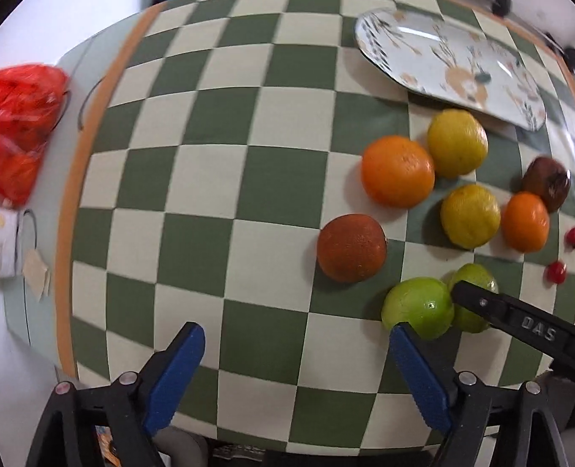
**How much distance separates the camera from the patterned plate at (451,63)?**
approximately 21.6 centimetres

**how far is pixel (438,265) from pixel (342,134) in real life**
approximately 15.1 centimetres

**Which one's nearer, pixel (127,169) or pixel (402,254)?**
pixel (402,254)

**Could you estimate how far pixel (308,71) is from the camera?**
approximately 24.5 centimetres

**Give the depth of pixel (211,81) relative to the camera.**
approximately 26.1 centimetres

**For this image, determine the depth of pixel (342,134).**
approximately 23.1 centimetres

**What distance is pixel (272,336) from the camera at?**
approximately 21.8 centimetres

